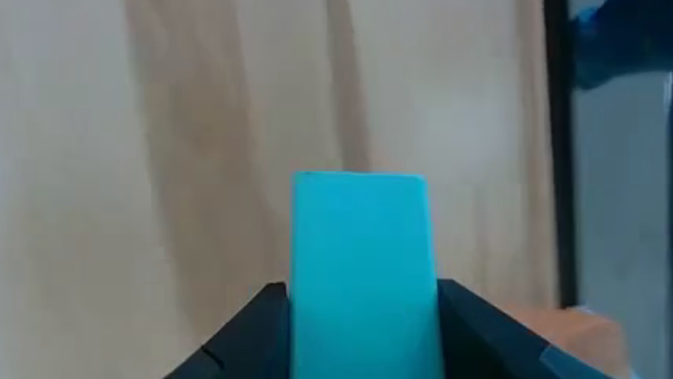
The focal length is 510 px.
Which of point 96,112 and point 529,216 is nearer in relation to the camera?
point 96,112

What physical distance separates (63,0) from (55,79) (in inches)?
1.20

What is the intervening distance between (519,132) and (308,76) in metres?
0.136

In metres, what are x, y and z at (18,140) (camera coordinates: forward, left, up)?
(0.190, 0.123, 0.019)

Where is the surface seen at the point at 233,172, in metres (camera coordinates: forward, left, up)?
(0.229, 0.047, 0.008)

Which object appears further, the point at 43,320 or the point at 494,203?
the point at 494,203

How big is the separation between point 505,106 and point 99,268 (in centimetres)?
23.1

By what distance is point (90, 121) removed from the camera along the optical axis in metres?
0.202

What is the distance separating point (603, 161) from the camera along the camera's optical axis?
130.7 centimetres

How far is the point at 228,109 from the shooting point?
0.746 feet

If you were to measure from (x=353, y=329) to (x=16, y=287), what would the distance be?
16.4 cm

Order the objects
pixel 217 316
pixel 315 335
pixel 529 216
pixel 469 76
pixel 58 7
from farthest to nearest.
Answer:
pixel 529 216, pixel 469 76, pixel 217 316, pixel 58 7, pixel 315 335

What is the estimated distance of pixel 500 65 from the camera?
0.975 ft

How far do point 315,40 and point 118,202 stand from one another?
0.117m

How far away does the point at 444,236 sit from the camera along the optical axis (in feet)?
0.935

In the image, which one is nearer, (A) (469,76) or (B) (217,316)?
(B) (217,316)

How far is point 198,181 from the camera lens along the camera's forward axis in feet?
0.730

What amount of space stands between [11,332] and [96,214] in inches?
2.23

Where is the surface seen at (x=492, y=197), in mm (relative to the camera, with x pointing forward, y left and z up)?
(299, -90, -5)

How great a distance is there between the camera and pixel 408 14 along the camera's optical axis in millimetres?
268

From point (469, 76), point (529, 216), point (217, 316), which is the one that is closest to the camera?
point (217, 316)

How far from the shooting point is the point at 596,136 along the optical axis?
50.57 inches

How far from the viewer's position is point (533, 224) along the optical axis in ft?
1.034
